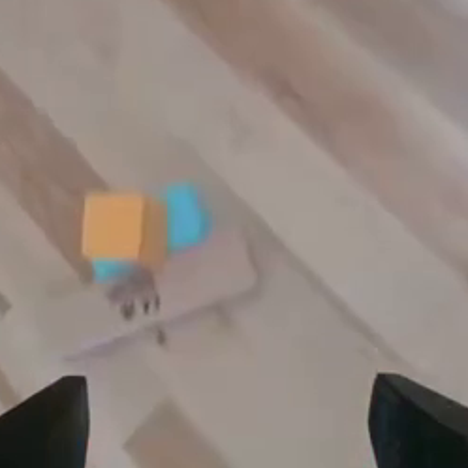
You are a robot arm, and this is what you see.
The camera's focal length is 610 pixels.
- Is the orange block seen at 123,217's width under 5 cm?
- Yep
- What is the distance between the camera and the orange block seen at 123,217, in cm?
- 27.6 cm
